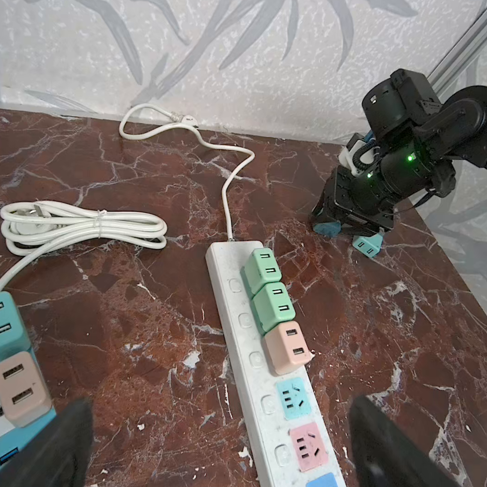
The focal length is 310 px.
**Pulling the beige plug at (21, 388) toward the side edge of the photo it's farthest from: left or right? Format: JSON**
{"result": "right"}

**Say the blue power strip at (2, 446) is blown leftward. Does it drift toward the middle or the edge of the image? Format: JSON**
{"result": "the edge"}

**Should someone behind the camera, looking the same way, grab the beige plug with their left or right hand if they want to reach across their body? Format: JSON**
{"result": "right"}

